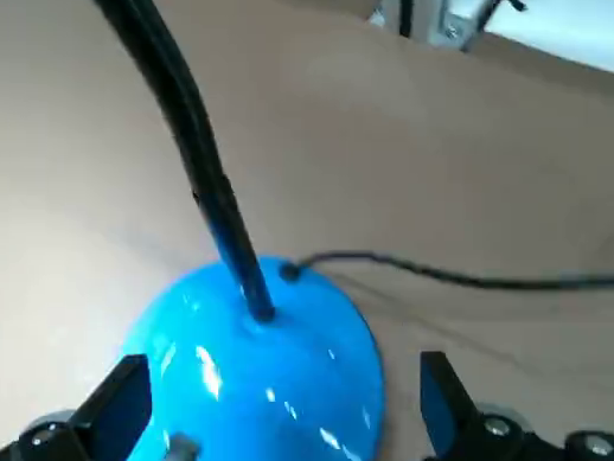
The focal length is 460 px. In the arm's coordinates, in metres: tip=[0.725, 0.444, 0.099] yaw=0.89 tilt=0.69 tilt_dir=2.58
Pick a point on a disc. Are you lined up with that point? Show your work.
Disc: at (260, 369)
Spot straight below the gripper: (312, 392)
Error right in the image ~ -0.024 m
Error up in the image ~ 0.011 m
Image right, in the arm's axes = (cos(yaw), sin(yaw)) = (cos(0.89), sin(0.89)) = (0.629, 0.777)
Image up, in the arm's axes = (-sin(yaw), cos(yaw)) = (-0.777, 0.629)
Move = error right * image right + error up * image up = -0.024 * (0.629, 0.777) + 0.011 * (-0.777, 0.629) = (-0.024, -0.012) m
Target = tip + move = (0.725, 0.444) + (-0.024, -0.012) = (0.701, 0.432) m
Length of the move = sqrt((-0.024)**2 + (-0.012)**2) = 0.027 m
Lined up (within 0.02 m)? 0.027 >= 0.02, so no
